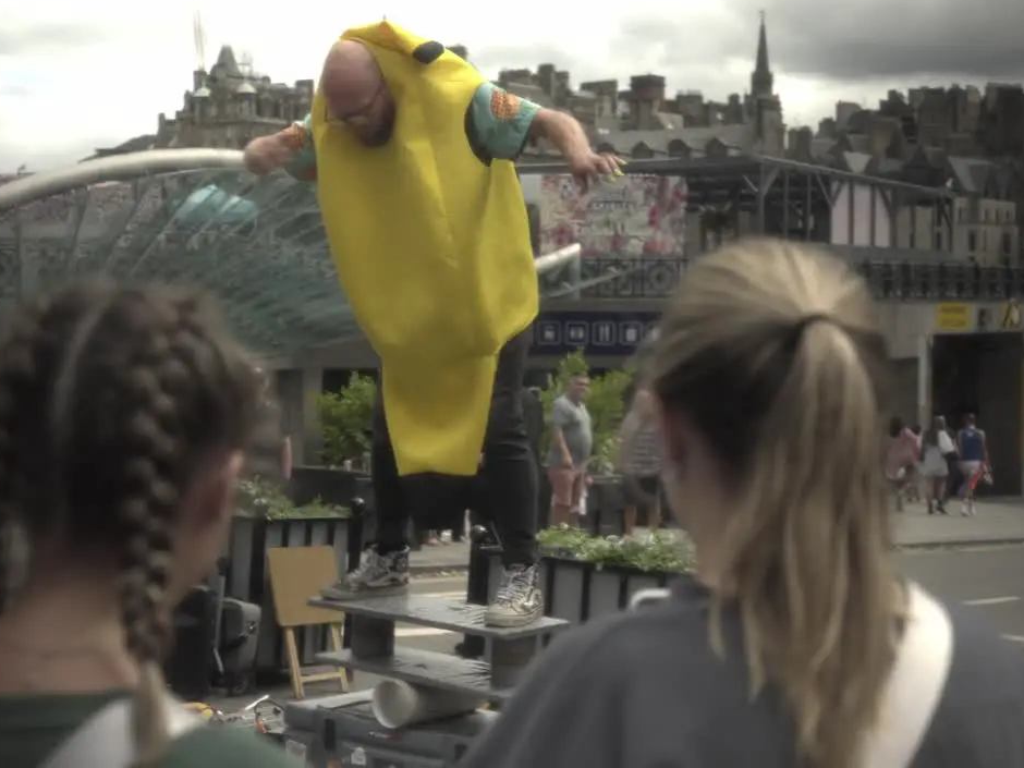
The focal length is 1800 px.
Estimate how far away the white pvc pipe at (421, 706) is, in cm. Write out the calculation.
Endpoints: (371, 701), (484, 701)
Real span ~ 32.0 cm
Span in the image = 484 - 371 = 113 px
Distance = focal length * real span / span in the image = 1800 * 32.0 / 113 = 509.7 cm
